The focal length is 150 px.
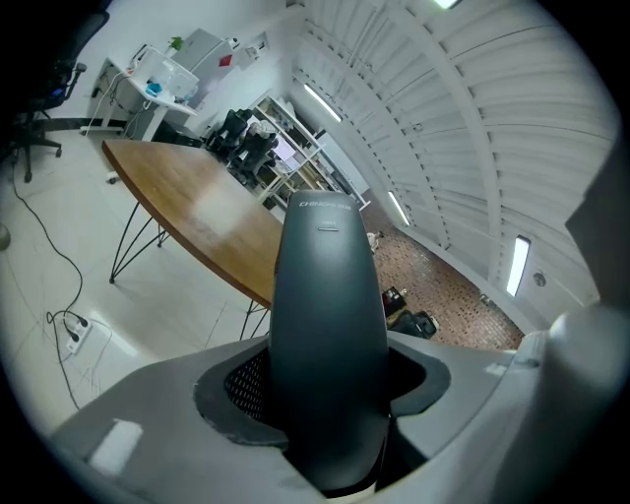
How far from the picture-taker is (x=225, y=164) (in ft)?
7.19

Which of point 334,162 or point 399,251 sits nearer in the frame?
point 334,162

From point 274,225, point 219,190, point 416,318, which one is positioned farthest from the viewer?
point 416,318

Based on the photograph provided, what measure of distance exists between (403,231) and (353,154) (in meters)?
2.54

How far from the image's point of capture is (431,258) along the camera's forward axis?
2927 mm

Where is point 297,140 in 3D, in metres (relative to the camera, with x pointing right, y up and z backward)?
(-0.622, 3.382, -3.752)

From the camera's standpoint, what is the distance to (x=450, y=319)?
193.6 cm

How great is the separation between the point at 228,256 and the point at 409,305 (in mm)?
3279

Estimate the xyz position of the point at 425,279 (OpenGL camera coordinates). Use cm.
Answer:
(228.3, -53.6, -275.1)

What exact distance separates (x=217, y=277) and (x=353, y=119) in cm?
363.8

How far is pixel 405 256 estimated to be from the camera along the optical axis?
11.364 feet

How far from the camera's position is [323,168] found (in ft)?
10.38

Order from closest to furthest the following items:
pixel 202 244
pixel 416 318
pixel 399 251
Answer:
pixel 202 244
pixel 416 318
pixel 399 251

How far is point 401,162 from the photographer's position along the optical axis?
2.38 metres

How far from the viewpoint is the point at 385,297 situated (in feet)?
9.16

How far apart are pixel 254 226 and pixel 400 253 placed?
391.5cm

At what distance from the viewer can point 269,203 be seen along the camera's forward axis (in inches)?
87.75

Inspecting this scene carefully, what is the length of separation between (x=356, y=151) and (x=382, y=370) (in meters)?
4.17

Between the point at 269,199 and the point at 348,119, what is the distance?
100.64 inches

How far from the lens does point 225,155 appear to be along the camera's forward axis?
89.77 inches

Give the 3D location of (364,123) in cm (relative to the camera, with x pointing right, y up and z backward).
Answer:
(90.0, 256.5, -228.8)

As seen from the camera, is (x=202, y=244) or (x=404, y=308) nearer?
(x=202, y=244)

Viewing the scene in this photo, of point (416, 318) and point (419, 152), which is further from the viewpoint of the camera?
point (419, 152)
